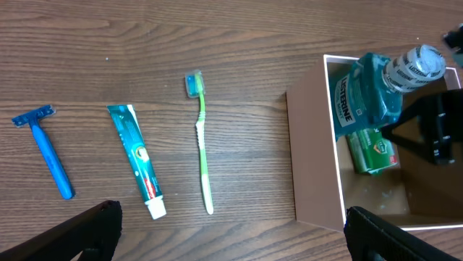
Q: If the arm must grab whichever item is horizontally nearer the left edge of the image, which does it take, the teal bottle at (367, 91) or the tube?
A: The tube.
Q: Quick one: tapping the tube to move it farther from the teal bottle at (367, 91). left or right side, as seen in the image?
A: Right.
